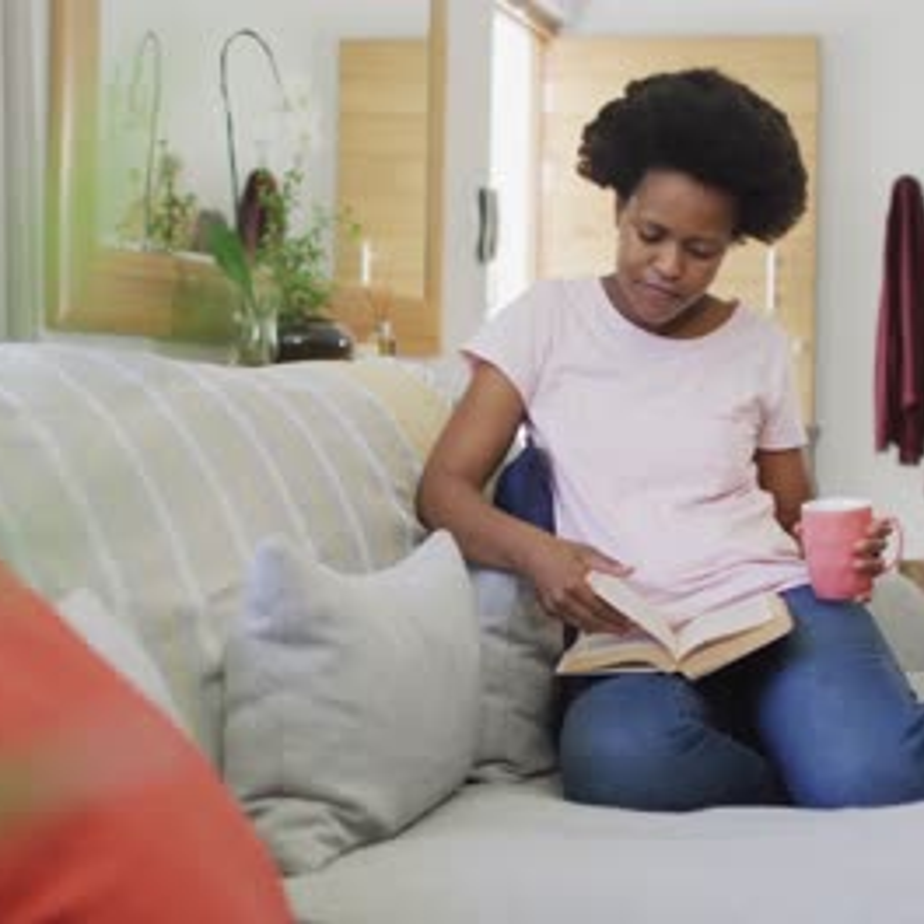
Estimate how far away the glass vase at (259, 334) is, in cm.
274.6
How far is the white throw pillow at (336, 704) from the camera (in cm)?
162.6
